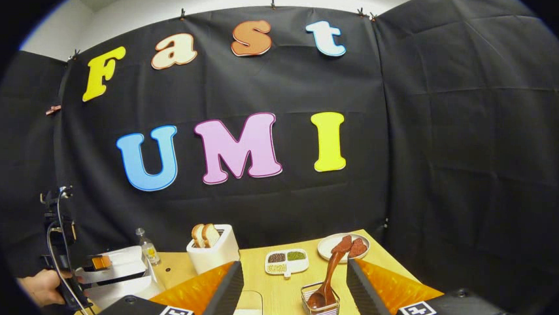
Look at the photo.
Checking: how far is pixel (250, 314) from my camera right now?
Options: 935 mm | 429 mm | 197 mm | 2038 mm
429 mm
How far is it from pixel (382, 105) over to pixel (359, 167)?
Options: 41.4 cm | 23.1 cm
41.4 cm
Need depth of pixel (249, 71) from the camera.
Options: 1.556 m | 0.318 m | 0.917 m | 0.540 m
0.917 m
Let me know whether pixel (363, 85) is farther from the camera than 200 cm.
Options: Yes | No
No
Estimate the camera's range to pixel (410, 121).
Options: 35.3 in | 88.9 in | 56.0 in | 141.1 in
35.3 in
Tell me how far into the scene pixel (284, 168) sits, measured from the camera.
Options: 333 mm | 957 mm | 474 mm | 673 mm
957 mm
